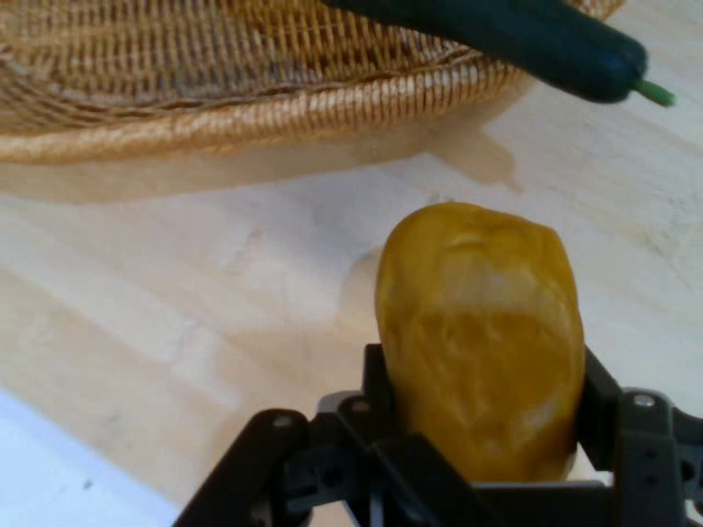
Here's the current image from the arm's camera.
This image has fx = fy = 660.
Pixel (293,194) appears at a camera distance of 29.2 cm.
The distance between the lens and pixel (653,147) is 27.7 cm.
The range from the camera to pixel (200,65) is 29.4 cm.
The segment joining pixel (110,277) and pixel (125,314) has a length of 1.8 cm.
